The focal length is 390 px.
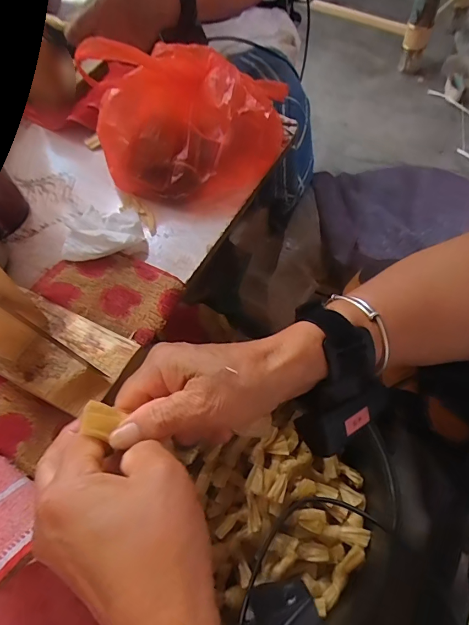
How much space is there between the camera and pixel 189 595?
16.1 centimetres

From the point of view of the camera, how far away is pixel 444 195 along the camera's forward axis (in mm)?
735

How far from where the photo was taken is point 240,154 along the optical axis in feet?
1.334

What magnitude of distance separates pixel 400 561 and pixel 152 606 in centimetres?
37.0

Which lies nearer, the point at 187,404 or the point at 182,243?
the point at 187,404

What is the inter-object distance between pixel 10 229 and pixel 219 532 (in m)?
0.383

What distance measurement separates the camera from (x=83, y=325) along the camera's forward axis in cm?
32.7

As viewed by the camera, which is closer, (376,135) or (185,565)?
(185,565)

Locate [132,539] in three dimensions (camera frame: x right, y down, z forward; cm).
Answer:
(-4.3, 9.6, 16.4)

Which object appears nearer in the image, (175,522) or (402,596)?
(175,522)

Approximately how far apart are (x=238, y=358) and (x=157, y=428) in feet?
0.196

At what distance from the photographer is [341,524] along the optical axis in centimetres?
43.6

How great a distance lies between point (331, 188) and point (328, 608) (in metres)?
0.575

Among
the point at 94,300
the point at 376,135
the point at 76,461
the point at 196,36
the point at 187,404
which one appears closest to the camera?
the point at 76,461

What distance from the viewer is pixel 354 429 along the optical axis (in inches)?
10.78

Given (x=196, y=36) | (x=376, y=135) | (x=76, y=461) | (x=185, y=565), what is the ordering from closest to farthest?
(x=185, y=565) < (x=76, y=461) < (x=196, y=36) < (x=376, y=135)

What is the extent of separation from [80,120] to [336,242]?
0.385 meters

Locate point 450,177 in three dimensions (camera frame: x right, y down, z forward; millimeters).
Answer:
(417, -260, 756)

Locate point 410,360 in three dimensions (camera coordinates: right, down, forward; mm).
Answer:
(130, 35, 290)

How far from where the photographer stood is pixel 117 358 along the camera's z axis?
0.310m

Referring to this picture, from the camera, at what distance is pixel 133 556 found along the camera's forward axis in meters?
0.162

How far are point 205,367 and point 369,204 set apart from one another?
21.49 inches

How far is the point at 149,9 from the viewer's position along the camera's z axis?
483 millimetres
